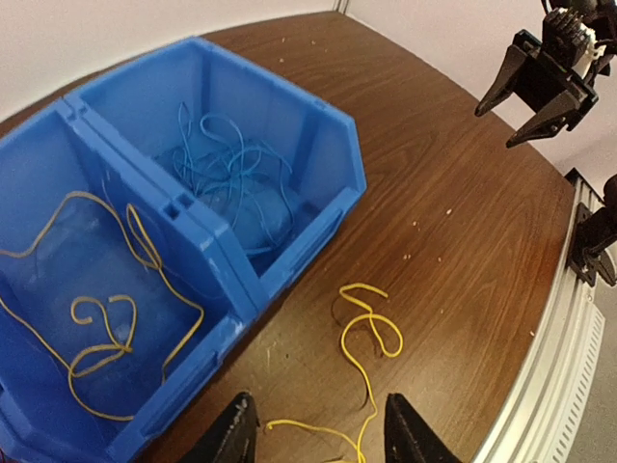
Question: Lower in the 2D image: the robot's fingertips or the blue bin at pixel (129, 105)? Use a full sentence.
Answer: The robot's fingertips are lower in the 2D image.

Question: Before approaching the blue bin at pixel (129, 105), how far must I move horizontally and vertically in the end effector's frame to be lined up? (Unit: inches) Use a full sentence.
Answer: The gripper should go 7.3 in to the left and 3.9 in up.

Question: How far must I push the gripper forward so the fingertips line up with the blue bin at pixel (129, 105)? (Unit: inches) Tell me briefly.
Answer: 8.9 in along the approach axis.

